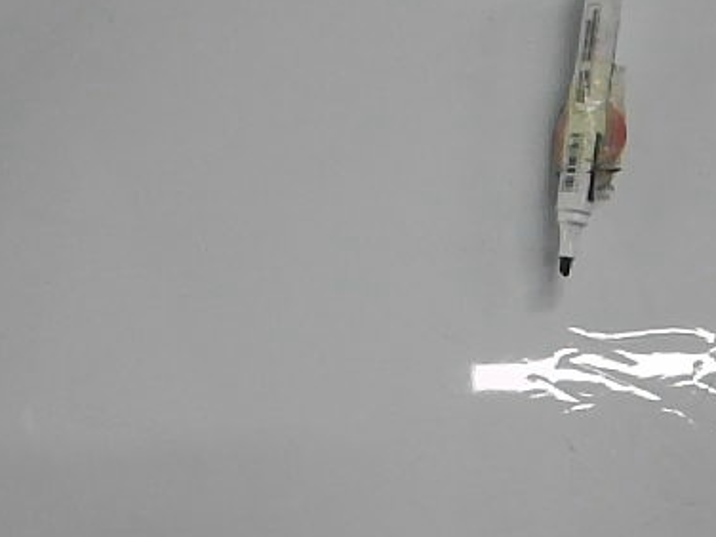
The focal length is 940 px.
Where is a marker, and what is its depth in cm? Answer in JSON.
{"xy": [589, 122], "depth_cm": 37.6}
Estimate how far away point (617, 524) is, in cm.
39.4
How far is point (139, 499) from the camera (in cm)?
38.8
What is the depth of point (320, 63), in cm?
39.7
